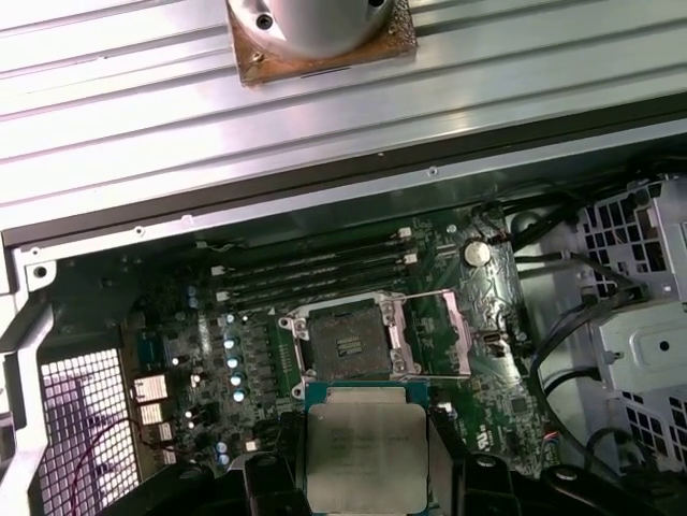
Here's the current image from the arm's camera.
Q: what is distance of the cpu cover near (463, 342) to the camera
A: 0.335 metres
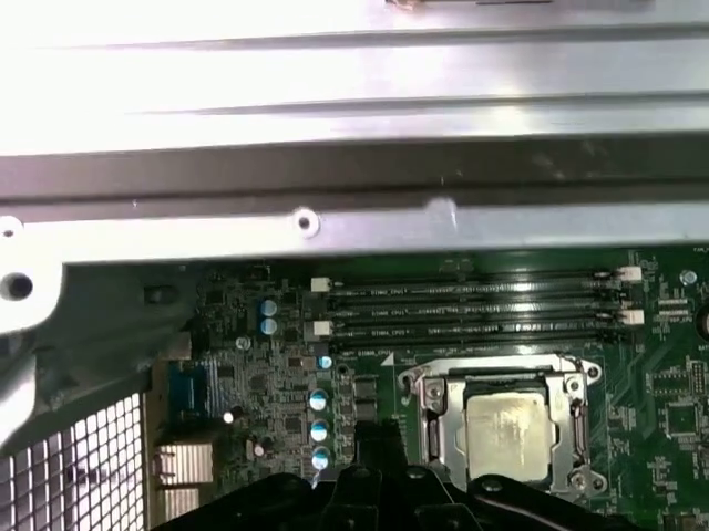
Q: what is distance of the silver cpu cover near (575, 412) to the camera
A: 0.214 metres
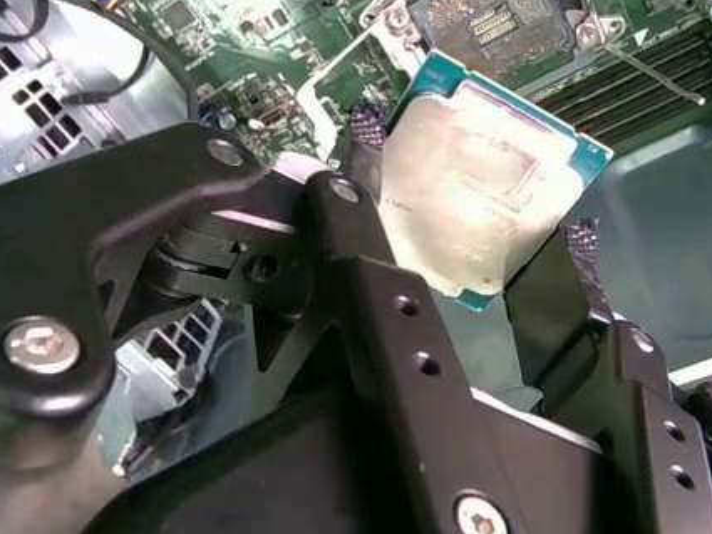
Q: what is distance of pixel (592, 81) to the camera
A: 0.297 metres
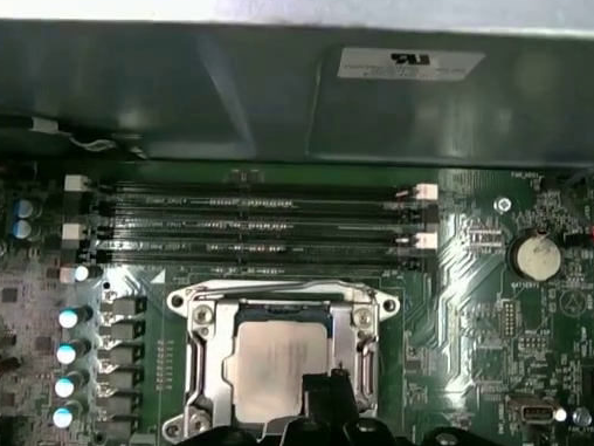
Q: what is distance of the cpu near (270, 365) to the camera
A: 0.198 metres
